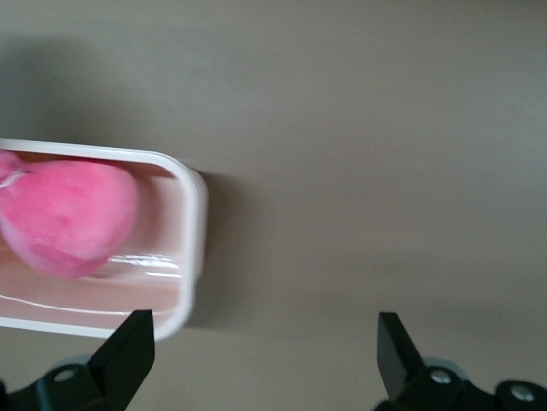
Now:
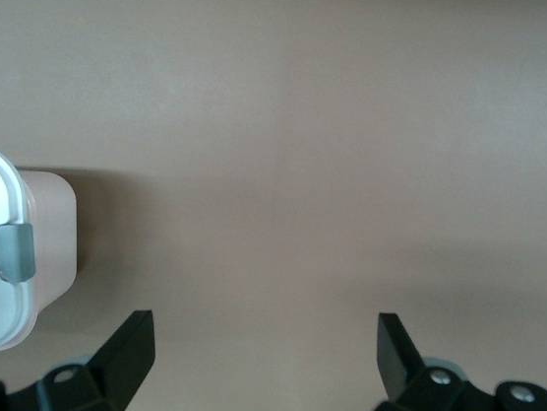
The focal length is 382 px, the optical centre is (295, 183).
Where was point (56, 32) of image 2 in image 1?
[197, 26]
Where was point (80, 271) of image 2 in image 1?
[203, 266]
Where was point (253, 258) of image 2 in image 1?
[381, 259]
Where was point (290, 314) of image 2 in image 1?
[415, 318]
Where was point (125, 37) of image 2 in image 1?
[266, 34]
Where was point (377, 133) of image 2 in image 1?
[514, 138]
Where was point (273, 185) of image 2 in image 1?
[405, 187]
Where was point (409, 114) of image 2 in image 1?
out of view
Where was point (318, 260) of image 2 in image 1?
[446, 264]
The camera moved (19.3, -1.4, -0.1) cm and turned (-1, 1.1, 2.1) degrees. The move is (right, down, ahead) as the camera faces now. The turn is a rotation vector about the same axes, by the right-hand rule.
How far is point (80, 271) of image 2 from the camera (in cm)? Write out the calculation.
Match in image 1: (203, 266)
Lens distortion: small
Corrected for the turn = (203, 266) rotated by (1, -1.1, -2.1) degrees = (199, 263)
Disparity in x = 199 − 80 = 119 px
Pixels from centre = 199 − 295 = -96 px
Depth = (focal length × move right − pixels from centre × move ahead) / disparity = (382 × 19.3 − (-96) × (-0.1)) / 119 = (7372.6 − 9.6) / 119 = 7363 / 119 = 61.9 cm
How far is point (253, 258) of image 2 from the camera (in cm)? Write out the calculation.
Match in image 1: (381, 259)
Lens distortion: small
Corrected for the turn = (381, 259) rotated by (1, -1.1, -2.1) degrees = (376, 249)
Disparity in x = 376 − 253 = 123 px
Pixels from centre = 376 − 295 = 81 px
Depth = (focal length × move right − pixels from centre × move ahead) / disparity = (382 × 19.3 − 81 × (-0.1)) / 123 = (7372.6 − (-8.1)) / 123 = 7380.7 / 123 = 60.0 cm
